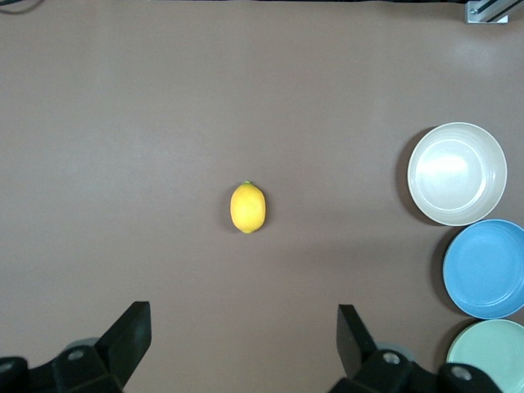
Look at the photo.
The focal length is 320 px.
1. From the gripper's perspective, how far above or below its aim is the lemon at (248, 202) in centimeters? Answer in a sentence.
You need 2.4 cm up.
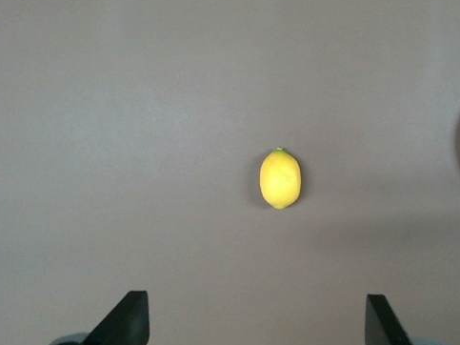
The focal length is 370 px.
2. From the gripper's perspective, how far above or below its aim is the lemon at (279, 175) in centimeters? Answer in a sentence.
You need 2.4 cm up.
